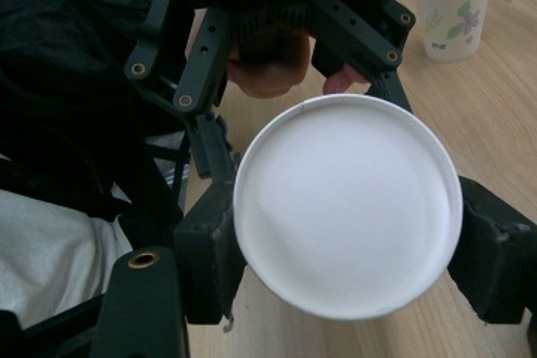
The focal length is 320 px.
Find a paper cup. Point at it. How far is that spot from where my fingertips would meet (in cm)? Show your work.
Where the fingertips would meet: pixel (341, 203), depth ≈ 11.2 cm
Paper cup: pixel (348, 203), depth ≈ 8.0 cm
Ahead = object depth - fingertip depth = 8.0 - 11.2 = -3.2 cm
Right of the fingertips ≈ -0.1 cm
Down from the fingertips ≈ -0.2 cm
Total distance = √(ahead² + right² + down²) = √((-3.2)² + (-0.1)² + (-0.2)²) = 3.2 cm
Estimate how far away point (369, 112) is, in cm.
8.2
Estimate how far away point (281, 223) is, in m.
0.08
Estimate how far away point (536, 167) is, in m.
0.23
